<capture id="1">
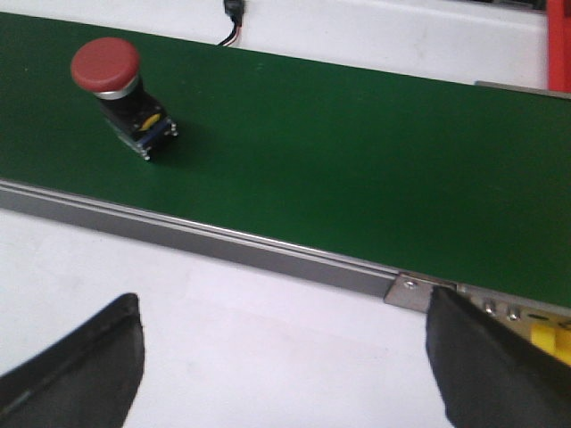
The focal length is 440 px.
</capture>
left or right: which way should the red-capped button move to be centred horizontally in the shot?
Right.
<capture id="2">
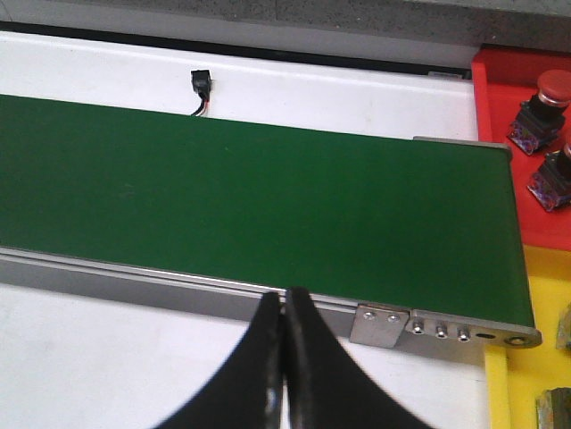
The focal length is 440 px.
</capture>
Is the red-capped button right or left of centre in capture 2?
Right.
